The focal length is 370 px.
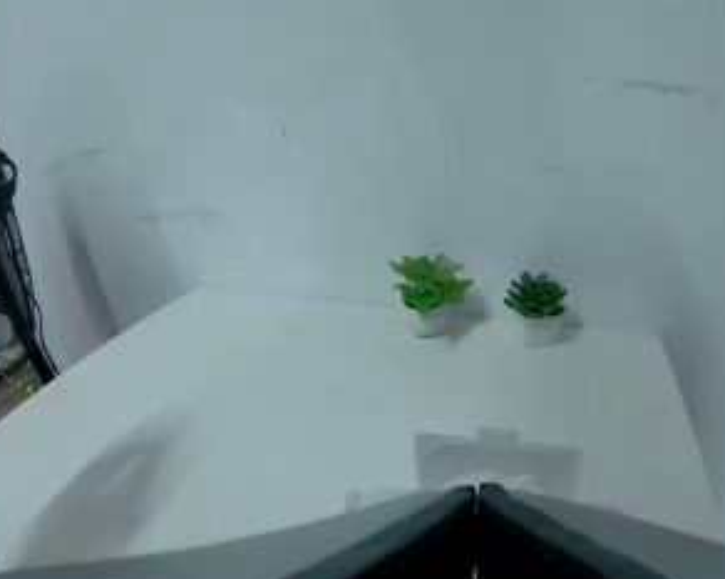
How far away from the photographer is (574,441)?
270mm

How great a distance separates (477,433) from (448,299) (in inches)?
6.64

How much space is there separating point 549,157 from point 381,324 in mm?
296

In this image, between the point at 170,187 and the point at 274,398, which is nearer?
the point at 274,398

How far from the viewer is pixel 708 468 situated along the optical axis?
0.38 meters

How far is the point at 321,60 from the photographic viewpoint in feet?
1.47

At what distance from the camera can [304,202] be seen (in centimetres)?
54.0

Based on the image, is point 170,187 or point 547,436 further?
point 170,187

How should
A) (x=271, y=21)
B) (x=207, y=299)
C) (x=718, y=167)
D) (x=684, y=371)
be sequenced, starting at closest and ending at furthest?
1. (x=718, y=167)
2. (x=684, y=371)
3. (x=271, y=21)
4. (x=207, y=299)

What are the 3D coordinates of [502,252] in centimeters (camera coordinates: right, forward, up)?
(16.6, 42.7, 4.6)

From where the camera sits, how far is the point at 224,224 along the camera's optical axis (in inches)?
24.96

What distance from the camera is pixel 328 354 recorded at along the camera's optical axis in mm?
460

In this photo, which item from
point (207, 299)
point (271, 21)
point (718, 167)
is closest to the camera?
point (718, 167)

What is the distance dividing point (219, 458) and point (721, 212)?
0.57 m

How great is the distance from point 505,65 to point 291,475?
44.6 cm

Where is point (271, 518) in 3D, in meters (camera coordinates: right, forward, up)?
(-0.078, 0.271, -0.171)

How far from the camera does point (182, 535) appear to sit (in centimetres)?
26.5

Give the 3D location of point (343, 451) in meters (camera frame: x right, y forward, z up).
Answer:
(-0.021, 0.319, -0.139)

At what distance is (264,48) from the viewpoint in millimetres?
478

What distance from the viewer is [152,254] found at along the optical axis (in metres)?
0.77

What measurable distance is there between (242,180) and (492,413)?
19.16 inches

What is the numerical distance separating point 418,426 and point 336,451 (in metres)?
0.08

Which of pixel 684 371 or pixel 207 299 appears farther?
pixel 207 299
